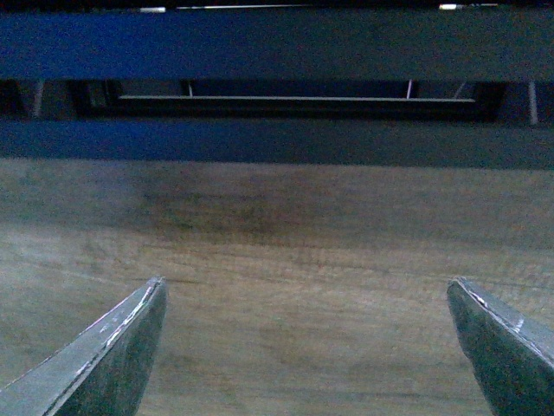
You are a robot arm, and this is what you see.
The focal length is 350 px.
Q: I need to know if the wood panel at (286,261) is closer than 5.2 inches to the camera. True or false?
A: false
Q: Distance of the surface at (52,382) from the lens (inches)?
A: approx. 2.4 inches
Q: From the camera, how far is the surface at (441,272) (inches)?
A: approx. 9.4 inches
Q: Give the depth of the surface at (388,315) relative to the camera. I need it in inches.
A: approx. 10.3 inches
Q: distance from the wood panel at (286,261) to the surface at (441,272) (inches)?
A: approx. 4.3 inches
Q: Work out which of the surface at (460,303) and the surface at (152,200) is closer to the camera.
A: the surface at (460,303)
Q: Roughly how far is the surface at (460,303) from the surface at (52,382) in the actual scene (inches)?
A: approx. 3.8 inches
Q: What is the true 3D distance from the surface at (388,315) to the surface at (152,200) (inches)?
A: approx. 7.6 inches
